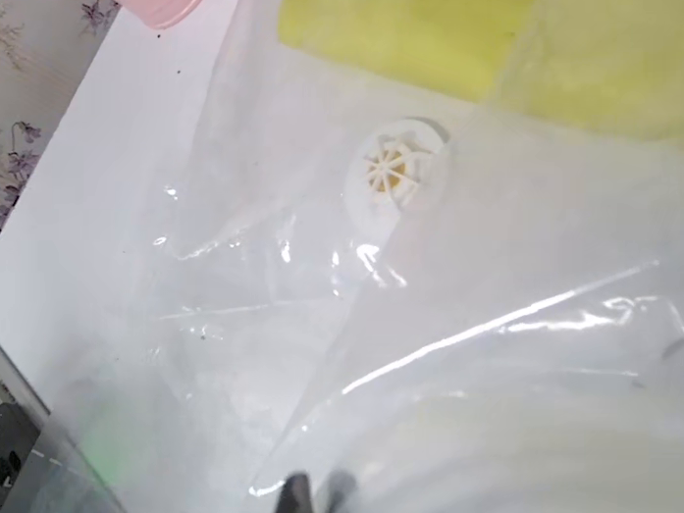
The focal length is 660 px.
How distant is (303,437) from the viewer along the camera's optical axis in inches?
11.79

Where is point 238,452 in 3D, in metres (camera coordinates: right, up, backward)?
(-0.048, -0.081, -0.321)

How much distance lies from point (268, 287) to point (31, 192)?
27.3 centimetres

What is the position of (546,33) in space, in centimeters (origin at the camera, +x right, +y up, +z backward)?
(9.0, 9.2, -28.4)

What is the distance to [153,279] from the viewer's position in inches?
15.46

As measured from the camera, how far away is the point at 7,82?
1.835 feet

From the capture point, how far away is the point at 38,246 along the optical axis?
1.565 feet

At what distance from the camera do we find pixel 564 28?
27.8 centimetres

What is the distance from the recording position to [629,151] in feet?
0.821

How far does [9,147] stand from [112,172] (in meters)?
0.195

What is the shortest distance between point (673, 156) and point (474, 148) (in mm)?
79

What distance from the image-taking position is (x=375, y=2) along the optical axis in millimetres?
350

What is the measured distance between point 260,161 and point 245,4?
0.120 m

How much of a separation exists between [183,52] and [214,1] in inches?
1.60

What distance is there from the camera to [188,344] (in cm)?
35.9

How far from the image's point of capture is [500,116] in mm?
287

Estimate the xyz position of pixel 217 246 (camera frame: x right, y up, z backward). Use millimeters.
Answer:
(-70, 7, -368)
